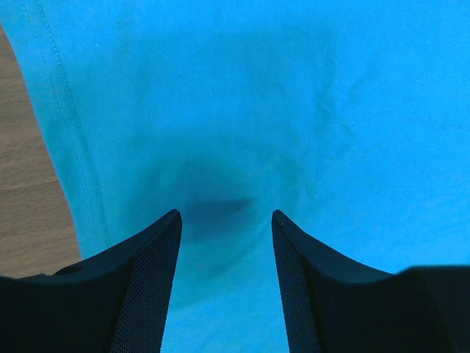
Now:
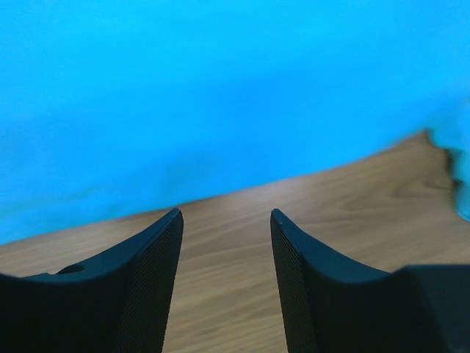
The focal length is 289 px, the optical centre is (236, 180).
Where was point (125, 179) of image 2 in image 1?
hidden
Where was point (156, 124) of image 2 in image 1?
[319, 210]
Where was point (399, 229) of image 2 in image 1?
out of view
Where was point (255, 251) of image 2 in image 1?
hidden
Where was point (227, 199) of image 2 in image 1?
hidden
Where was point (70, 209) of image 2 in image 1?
[230, 288]
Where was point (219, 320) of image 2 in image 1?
out of view
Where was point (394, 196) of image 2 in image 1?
out of view
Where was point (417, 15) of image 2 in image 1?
out of view
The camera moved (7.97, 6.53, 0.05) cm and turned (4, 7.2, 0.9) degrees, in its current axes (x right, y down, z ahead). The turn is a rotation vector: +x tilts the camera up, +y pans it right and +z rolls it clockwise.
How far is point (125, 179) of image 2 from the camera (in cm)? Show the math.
Match in image 1: hidden, so can't triangulate
Depth by eye ~ 18.5 cm
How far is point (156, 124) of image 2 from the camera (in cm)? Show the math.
Match in image 1: (319, 210)
Lens distortion: small
Without the rotation = (319, 210) rotated by (-4, -7.2, -0.9) degrees = (282, 228)
Disparity in x = 282 - 156 = 126 px
Pixels from centre = 282 - 236 = 46 px
Depth = (focal length * move right - pixels from centre * move ahead) / disparity = (289 * 7.97 - 46 * 0.05) / 126 = (2303.33 - 2.3) / 126 = 2301.03 / 126 = 18.3 cm
